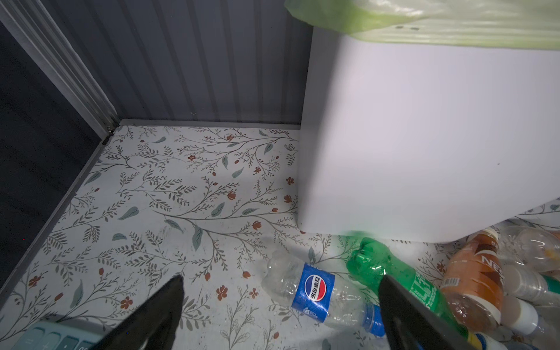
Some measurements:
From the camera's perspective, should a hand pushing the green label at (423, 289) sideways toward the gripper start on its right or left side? right
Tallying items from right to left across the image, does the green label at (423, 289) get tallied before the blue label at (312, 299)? yes
